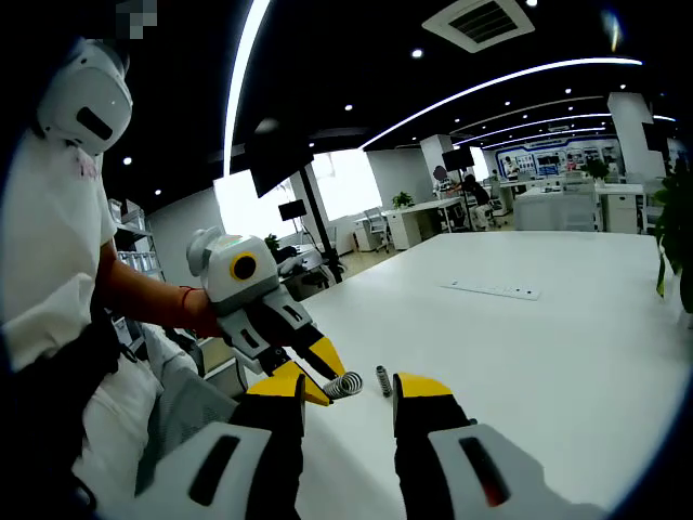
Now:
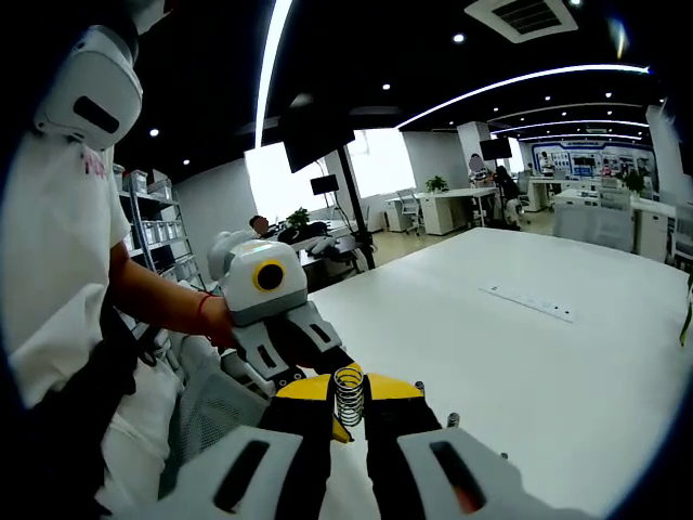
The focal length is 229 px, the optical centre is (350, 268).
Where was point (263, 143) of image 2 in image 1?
[231, 171]
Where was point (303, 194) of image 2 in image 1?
[272, 221]
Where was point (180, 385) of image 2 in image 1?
[159, 385]
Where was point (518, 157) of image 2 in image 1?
[482, 165]
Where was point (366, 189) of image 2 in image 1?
[333, 213]
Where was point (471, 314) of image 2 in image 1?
[437, 308]
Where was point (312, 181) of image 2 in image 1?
[280, 207]
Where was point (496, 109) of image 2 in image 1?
[457, 120]
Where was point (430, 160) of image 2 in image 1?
[395, 178]
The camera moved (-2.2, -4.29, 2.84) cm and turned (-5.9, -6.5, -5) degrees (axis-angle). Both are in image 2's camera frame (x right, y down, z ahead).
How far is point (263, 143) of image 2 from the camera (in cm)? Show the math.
In image 1: (231, 171)
Lens distortion: too large to triangulate
Depth by eye ≈ 395.3 cm
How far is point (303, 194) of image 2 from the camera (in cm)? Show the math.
In image 1: (272, 221)
Lens distortion: small
With the camera's turn undone = (272, 221) rotated by (5.9, 6.5, 5) degrees = (304, 192)
Disparity in y = 192 − 194 = -2 px, too small to triangulate
Depth by eye ≈ 446.4 cm
